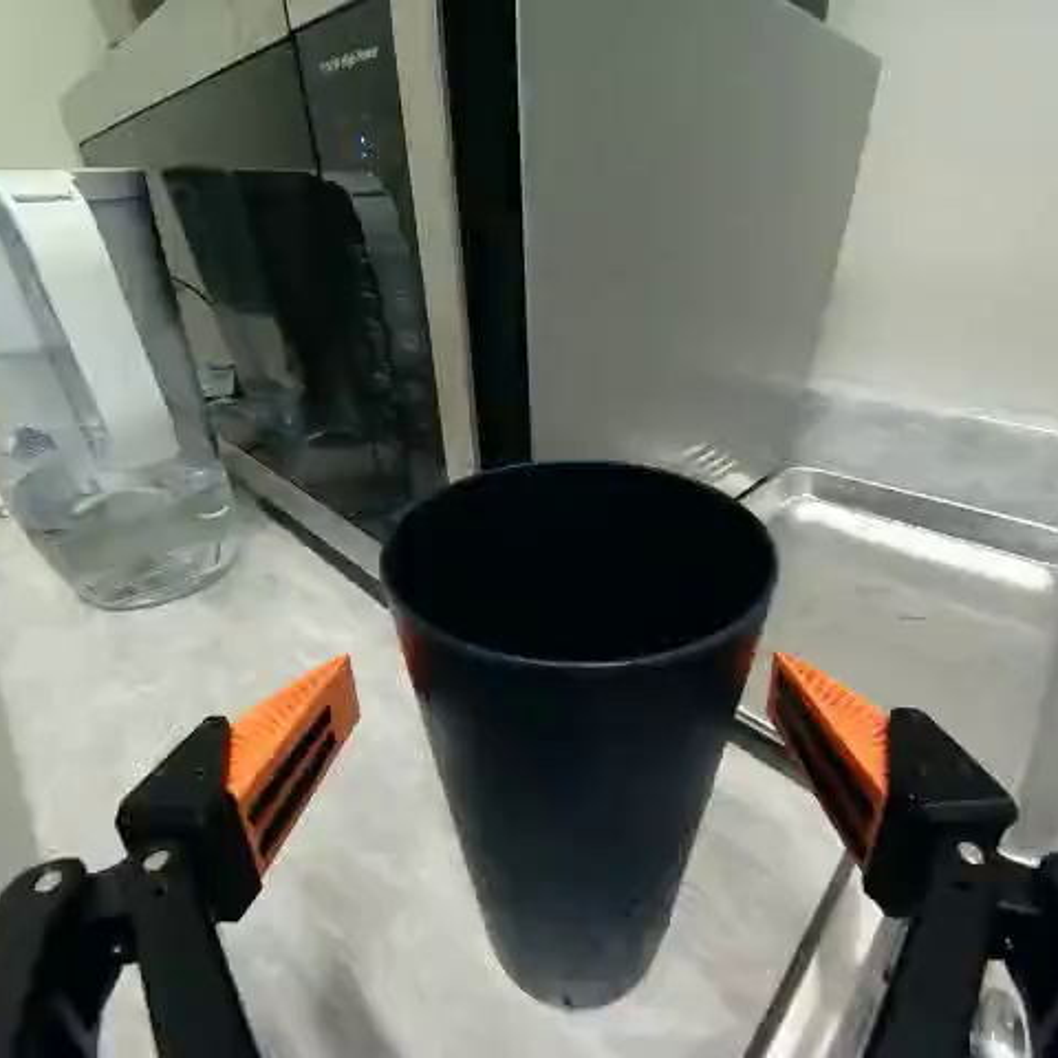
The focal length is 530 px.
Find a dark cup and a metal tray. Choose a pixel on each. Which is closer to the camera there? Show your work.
Dark cup: at (578, 605), depth ≈ 17.8 cm
Metal tray: at (966, 616), depth ≈ 35.2 cm
Depths: 17.8 < 35.2
Closer to the camera: dark cup
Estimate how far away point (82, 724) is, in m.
0.284
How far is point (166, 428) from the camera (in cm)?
26.9
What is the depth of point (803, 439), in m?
0.516
